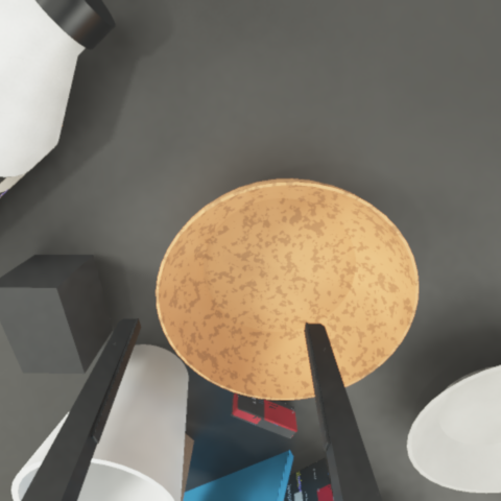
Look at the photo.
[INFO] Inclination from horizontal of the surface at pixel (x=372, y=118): 0 degrees
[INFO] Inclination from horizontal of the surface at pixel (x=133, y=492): 81 degrees
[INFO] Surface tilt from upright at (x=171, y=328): 6 degrees
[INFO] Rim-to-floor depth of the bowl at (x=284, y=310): 3.9 cm
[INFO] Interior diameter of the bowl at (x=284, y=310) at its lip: 12.4 cm
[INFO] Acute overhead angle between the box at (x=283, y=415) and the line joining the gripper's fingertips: 27 degrees
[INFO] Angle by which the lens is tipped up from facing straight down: 25 degrees
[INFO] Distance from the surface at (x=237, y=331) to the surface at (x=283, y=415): 8.8 cm
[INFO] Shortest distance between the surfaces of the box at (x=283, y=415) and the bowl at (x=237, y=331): 4.8 cm
